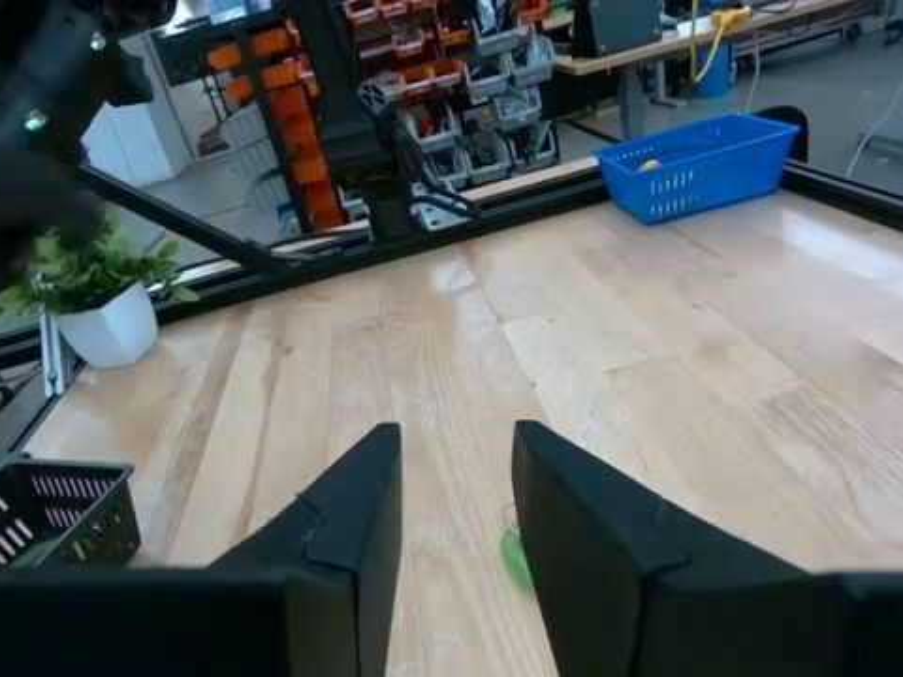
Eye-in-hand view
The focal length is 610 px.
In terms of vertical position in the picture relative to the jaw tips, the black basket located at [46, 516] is further down.
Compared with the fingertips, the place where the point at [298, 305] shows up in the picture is higher.
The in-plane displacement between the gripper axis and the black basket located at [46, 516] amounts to 9.3 in left and 7.3 in down.
